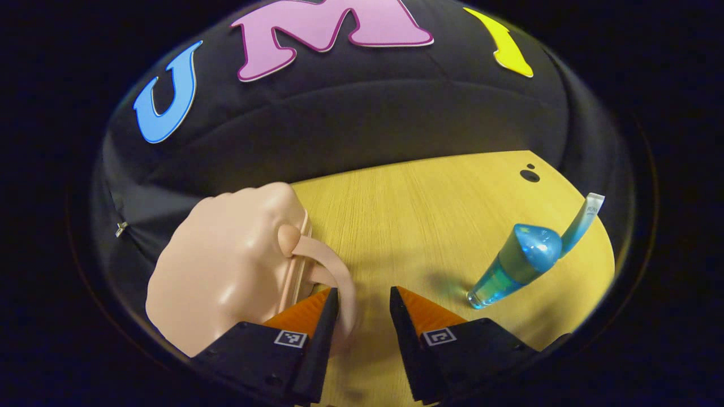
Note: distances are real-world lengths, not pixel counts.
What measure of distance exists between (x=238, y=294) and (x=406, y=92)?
39.9 centimetres

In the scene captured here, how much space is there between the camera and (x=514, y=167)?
33.0 cm

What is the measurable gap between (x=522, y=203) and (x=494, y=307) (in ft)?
0.765

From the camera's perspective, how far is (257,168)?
0.385 m

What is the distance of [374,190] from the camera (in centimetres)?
36.5

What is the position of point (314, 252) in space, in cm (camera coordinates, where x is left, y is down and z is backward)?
(4.7, 4.7, -15.8)

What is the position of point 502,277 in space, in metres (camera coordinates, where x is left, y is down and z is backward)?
(-0.097, 0.057, -0.093)

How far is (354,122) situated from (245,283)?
342 millimetres

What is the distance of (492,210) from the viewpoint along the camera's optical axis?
26.2 cm

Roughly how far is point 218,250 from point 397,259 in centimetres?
21.6

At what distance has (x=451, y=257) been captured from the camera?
218 mm

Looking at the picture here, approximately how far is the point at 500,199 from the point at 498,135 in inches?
8.78

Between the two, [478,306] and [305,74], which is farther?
[305,74]

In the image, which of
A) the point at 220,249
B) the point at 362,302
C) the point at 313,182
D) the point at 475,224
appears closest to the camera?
the point at 220,249

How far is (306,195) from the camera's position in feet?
1.320

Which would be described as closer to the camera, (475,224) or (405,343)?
(405,343)

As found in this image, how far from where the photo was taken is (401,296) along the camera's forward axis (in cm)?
12.1

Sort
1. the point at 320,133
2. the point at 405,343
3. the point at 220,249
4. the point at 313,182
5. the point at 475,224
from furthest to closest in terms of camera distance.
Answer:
the point at 313,182
the point at 320,133
the point at 475,224
the point at 220,249
the point at 405,343

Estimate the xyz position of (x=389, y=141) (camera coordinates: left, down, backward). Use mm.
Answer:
(-51, -159, -365)

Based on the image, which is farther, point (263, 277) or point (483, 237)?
point (483, 237)

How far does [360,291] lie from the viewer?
0.686 ft

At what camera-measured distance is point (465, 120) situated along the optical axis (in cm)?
31.5

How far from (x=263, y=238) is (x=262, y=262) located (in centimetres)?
2.5
